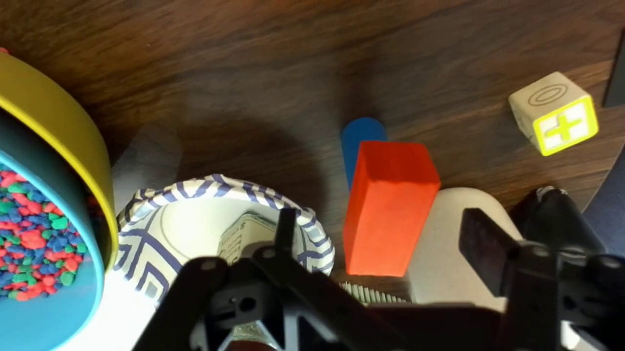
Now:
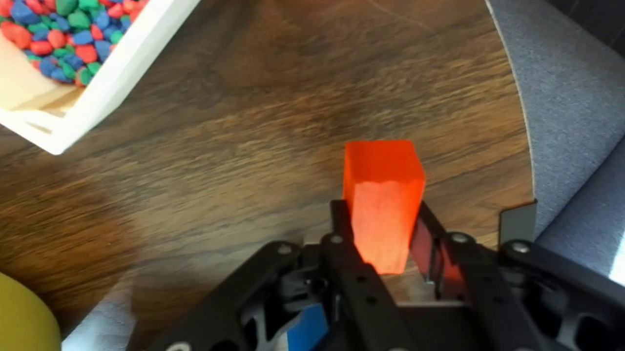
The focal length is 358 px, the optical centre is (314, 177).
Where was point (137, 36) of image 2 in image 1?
out of view
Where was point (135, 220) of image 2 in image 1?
[173, 13]
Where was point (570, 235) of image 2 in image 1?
out of view
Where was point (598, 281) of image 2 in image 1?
on the gripper
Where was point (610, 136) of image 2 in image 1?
out of view
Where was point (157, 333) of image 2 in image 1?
[205, 167]
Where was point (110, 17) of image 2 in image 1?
out of view
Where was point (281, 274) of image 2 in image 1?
on the gripper
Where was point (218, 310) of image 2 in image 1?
on the gripper
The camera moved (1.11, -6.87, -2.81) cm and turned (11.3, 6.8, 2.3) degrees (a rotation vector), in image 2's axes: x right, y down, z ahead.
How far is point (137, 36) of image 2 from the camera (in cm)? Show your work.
Match in image 1: out of view, so can't triangulate
Depth by eye ~ 11.5 cm
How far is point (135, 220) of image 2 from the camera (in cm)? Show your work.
Match in image 1: (173, 13)
Lens distortion: small
With the camera's turn undone = (173, 13) rotated by (-11.3, -6.8, -2.3) degrees = (128, 92)
Shift in y = 92 - 220 = -128 px
Pixels from centre = 92 - 177 = -85 px
Depth = (focal length * move down - pixels from centre * move ahead) / shift = (358 * (-6.87) - (-85) * (-2.81)) / (-128) = (-2459.46 - 238.85) / (-128) = -2698.31 / (-128) = 21.1 cm
